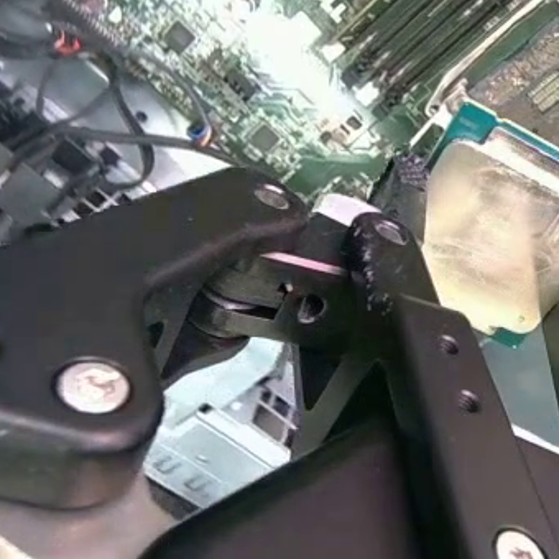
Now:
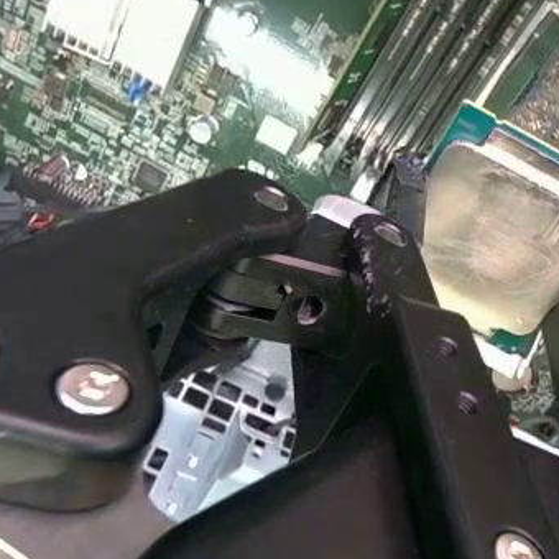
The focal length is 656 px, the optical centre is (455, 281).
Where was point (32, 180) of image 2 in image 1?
[69, 7]
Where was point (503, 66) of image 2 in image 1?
[504, 27]
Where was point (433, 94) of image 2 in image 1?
[443, 33]
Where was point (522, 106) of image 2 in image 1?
[510, 62]
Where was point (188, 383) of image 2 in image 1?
hidden
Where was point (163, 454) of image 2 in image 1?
hidden
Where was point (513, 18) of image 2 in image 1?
out of view
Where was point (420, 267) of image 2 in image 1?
on the gripper
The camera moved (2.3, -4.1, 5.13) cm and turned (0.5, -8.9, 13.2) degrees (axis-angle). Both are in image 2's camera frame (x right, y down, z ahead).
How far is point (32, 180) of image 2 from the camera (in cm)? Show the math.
Same point in image 1: (69, 7)
Lens distortion: too large to triangulate
Depth by eye ≈ 26.2 cm
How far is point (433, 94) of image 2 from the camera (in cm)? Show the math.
Same point in image 1: (443, 33)
Lens distortion: small
Without the rotation = (443, 33) rotated by (-0.5, 8.9, -13.2) degrees = (488, 36)
Parallax in y = 36 - 94 = -58 px
Pixels from centre = 36 - 281 = -245 px
Depth = (focal length × move down - pixels from centre × move ahead) / parallax = (656 × (-4.1) - (-245) × 5.13) / (-58) = (-2689.6 - (-1256.85)) / (-58) = -1432.75 / (-58) = 24.7 cm
